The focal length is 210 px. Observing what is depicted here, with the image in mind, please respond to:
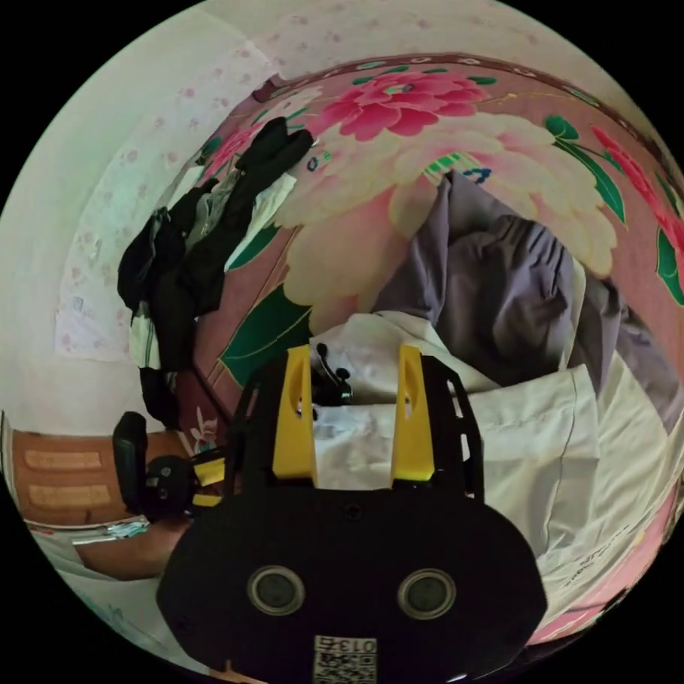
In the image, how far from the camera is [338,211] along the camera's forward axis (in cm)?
32.6

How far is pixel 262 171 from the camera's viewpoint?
0.360m

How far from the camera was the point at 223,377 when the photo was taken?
366 millimetres

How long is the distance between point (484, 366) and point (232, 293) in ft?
1.472

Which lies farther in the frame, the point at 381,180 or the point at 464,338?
the point at 381,180

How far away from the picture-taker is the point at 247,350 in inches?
13.66

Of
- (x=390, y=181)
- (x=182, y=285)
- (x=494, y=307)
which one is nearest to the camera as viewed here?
(x=494, y=307)

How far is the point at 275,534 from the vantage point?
37mm

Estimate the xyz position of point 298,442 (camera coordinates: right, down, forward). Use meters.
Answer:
(-0.016, 0.035, 0.068)

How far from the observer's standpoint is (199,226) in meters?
0.458

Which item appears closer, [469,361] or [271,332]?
[469,361]

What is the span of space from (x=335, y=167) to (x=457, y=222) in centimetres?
32.6

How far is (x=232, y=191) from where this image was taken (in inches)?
15.20

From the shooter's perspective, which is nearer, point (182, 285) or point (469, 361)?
point (469, 361)

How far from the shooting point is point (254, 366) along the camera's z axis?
1.091 feet

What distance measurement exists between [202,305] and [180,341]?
0.100 meters

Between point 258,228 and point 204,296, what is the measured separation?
188 millimetres

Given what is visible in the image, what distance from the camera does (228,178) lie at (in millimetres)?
421

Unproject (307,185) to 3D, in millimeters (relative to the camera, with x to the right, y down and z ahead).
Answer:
(-77, -335, 380)

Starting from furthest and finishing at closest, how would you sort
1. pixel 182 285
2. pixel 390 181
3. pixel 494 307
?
pixel 182 285 → pixel 390 181 → pixel 494 307

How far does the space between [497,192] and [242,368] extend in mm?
501

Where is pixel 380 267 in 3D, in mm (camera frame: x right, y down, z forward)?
(51, -101, 272)
